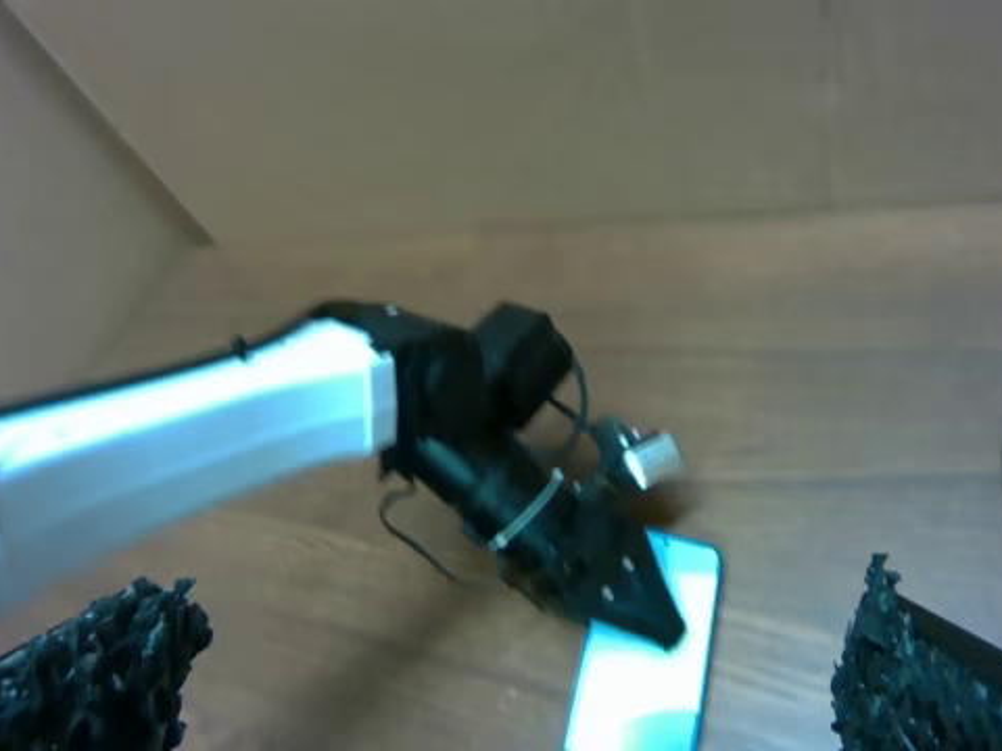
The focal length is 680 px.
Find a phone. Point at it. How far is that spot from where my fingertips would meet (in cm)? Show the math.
Where the fingertips would meet: at (523, 620), depth: about 9.5 cm
Phone: at (639, 697), depth: about 42.3 cm
Ahead = object depth - fingertip depth = 42.3 - 9.5 = 32.8 cm
Right of the fingertips: about 7.3 cm
Down from the fingertips: about 17.0 cm
Straight-line distance = sqrt(ahead^2 + right^2 + down^2) = sqrt(32.8^2 + 7.3^2 + 17.0^2) = 37.7 cm
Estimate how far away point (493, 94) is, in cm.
63.6
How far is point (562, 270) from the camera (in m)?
0.690
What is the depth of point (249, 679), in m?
0.536
